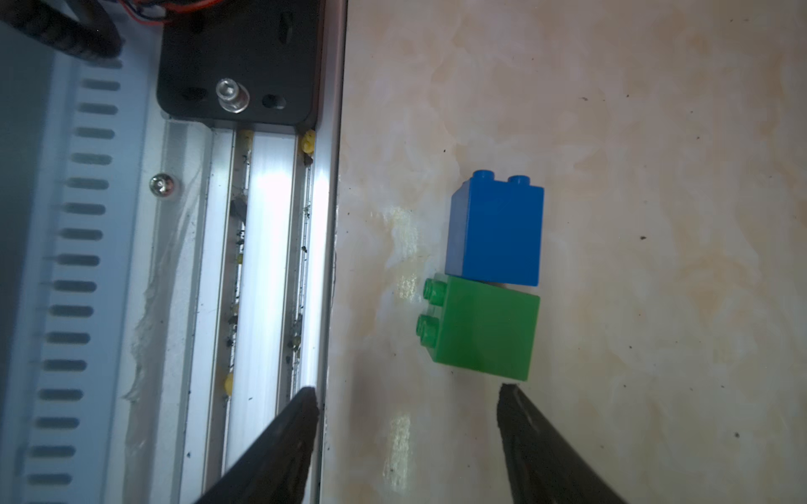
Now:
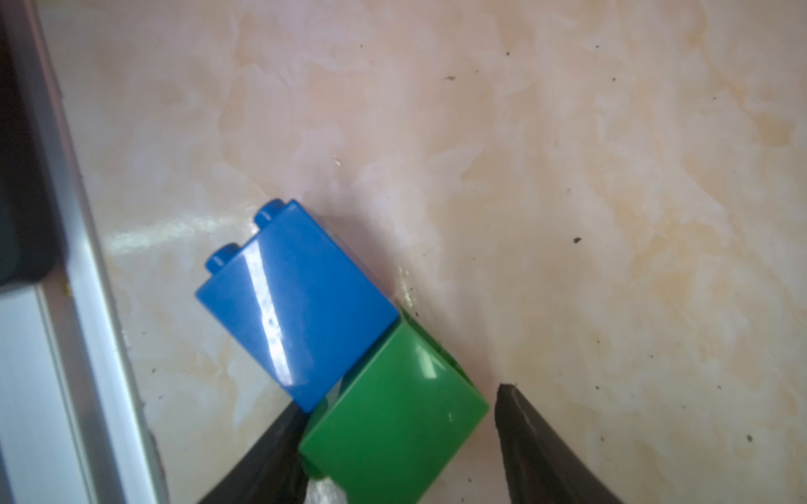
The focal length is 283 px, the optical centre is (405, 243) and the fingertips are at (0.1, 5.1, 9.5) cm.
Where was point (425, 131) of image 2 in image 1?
[558, 127]
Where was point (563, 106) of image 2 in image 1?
[657, 143]
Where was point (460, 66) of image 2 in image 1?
[593, 93]
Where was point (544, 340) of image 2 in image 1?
[600, 298]
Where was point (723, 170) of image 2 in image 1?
[765, 230]
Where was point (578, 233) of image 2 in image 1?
[644, 234]
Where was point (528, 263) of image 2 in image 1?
[604, 240]
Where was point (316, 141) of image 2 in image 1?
[487, 109]
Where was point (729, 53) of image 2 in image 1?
[789, 149]
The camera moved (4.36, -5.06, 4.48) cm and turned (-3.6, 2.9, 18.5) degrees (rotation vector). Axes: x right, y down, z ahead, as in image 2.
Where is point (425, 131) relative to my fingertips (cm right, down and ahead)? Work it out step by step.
Match in image 1: (558, 127)
Lens distortion: small
Corrected for the turn = (558, 127) rotated by (3.6, -2.9, -18.5) degrees = (497, 67)
Shift in x = 497 - 425 = 72 px
Pixels from centre = 497 - 405 = 92 px
Depth = (focal length · move right - pixels from centre · move ahead) / shift = (283 · 4.36 - 92 · 4.48) / 72 = (1233.88 - 412.16) / 72 = 821.72 / 72 = 11.4 cm
Right of the camera ≈ 0.8 cm
Down from the camera ≈ -4.2 cm
From the fingertips = (right, down, depth) - fingertips = (0.8, -4.2, 11.4) - (0.1, 5.1, 9.5) = (0.7, -9.3, 1.9) cm
Would the fingertips close on that exact spot? no
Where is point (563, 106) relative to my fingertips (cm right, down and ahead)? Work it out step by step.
Match in image 1: (657, 143)
Lens distortion: small
Corrected for the turn = (657, 143) rotated by (3.6, -2.9, -18.5) degrees = (594, 54)
Shift in y = 54 - 106 = -52 px
Pixels from centre = 54 - 243 = -189 px
Depth = (focal length · move down - pixels from centre · move ahead) / shift = (283 · (-5.06) - (-189) · 4.48) / (-52) = (-1431.98 - (-846.72)) / (-52) = -585.26 / (-52) = 11.3 cm
Right of the camera ≈ 6.4 cm
Down from the camera ≈ -5.1 cm
From the fingertips = (right, down, depth) - fingertips = (6.4, -5.1, 11.3) - (0.1, 5.1, 9.5) = (6.3, -10.2, 1.8) cm
Would the fingertips close on that exact spot? no
